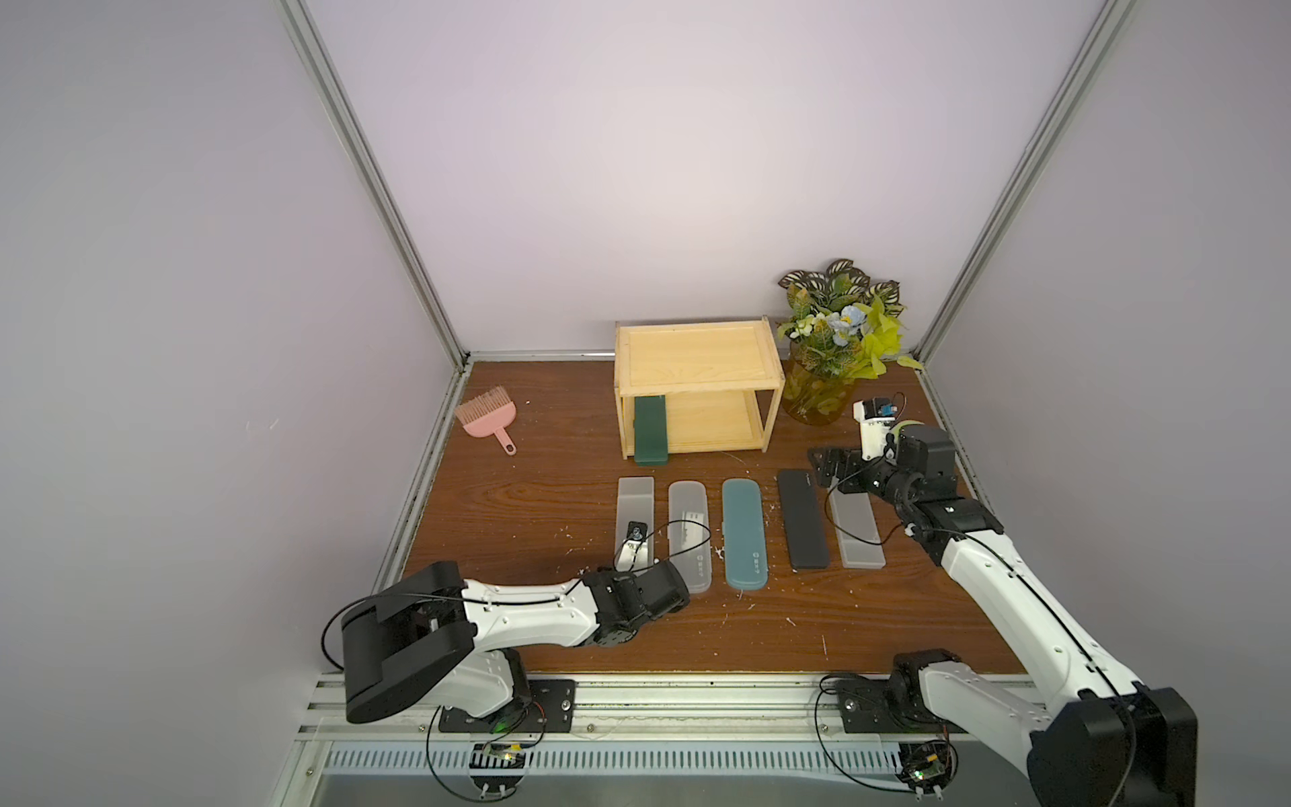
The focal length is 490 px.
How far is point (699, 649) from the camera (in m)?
0.803
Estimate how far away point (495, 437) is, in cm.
107.8
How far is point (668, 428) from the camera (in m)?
1.072
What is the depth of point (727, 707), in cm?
76.2
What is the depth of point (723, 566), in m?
0.883
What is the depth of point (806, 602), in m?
0.848
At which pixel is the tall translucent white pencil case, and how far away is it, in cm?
(861, 538), 70.2 cm
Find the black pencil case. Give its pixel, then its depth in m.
(807, 532), 0.925 m
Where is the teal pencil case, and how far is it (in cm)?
(747, 562), 88.0 cm
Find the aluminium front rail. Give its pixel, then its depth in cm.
(600, 706), 76.3 cm
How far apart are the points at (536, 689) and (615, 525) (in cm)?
28.7
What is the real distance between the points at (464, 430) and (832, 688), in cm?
87.0
